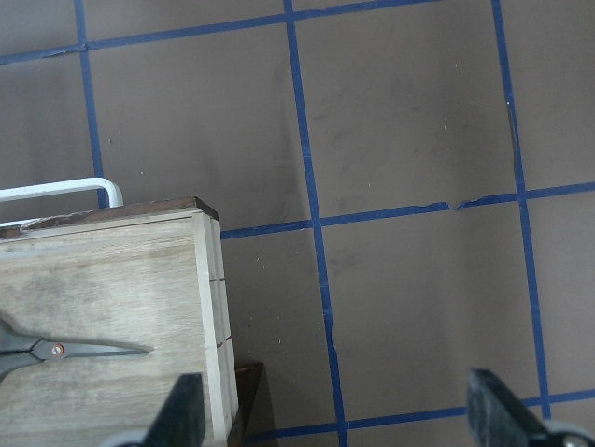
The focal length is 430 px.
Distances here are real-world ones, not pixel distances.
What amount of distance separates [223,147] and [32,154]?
222 millimetres

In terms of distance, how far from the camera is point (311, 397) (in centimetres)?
49.9

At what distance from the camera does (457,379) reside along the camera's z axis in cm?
49.7

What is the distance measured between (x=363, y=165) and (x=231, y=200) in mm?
157

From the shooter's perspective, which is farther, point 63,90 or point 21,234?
point 63,90

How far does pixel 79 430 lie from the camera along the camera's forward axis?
1.251ft

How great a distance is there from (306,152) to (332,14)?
0.523 feet

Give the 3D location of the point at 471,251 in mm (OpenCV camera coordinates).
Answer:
(199, 32, 496)

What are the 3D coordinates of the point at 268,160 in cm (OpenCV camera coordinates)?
(-3.3, -7.2, 49.7)

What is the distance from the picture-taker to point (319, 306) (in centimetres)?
49.8

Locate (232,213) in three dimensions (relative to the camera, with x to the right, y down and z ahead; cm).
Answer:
(-7.5, -1.1, 49.9)

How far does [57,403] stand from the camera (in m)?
0.385

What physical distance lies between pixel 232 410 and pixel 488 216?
1.137ft

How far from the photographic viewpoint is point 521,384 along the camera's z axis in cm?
49.6

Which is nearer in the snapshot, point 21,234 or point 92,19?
point 21,234

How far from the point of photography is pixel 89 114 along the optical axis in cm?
49.9

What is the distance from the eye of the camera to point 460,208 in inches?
19.50

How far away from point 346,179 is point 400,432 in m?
0.298

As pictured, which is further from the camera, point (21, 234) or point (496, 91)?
point (496, 91)

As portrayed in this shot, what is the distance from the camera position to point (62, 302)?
39.6 centimetres

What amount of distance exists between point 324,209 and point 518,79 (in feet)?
0.875
